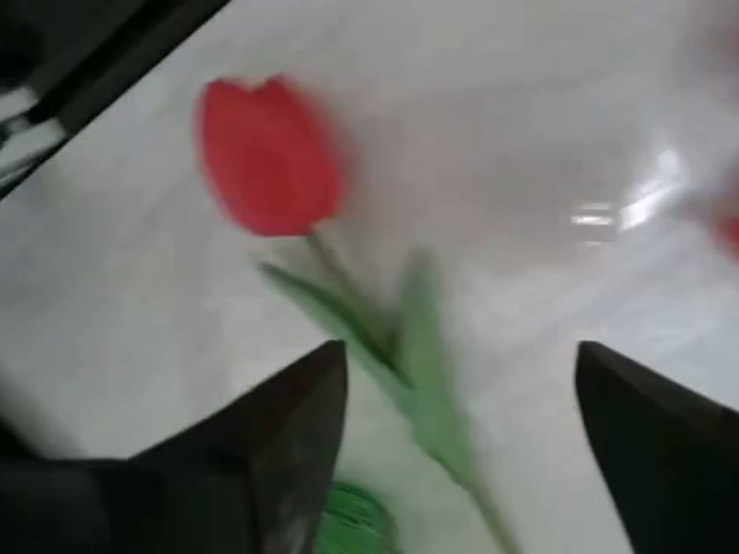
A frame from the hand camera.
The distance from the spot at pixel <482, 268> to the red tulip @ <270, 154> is eight centimetres.
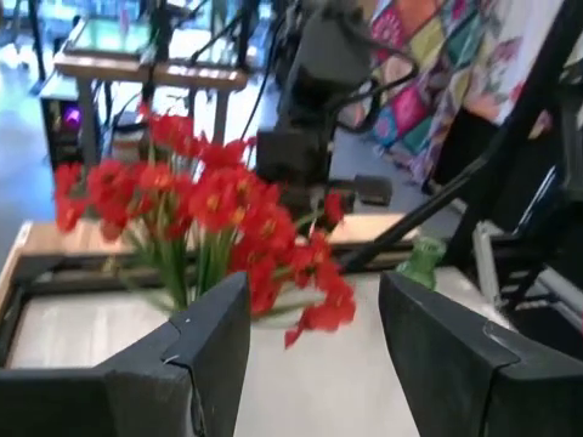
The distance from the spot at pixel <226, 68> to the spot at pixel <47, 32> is two hundred sixty-two centimetres.
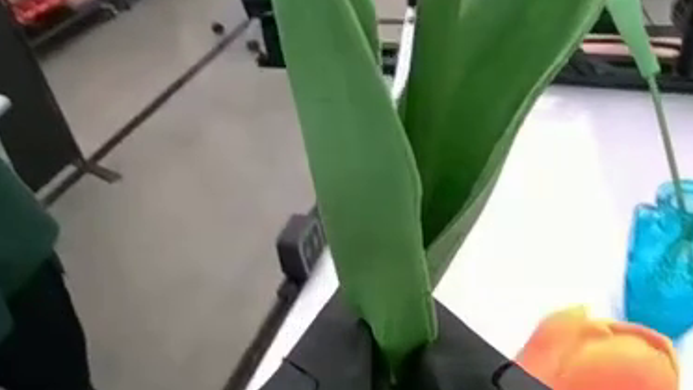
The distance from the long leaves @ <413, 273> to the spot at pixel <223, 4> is four hundred thirty centimetres.
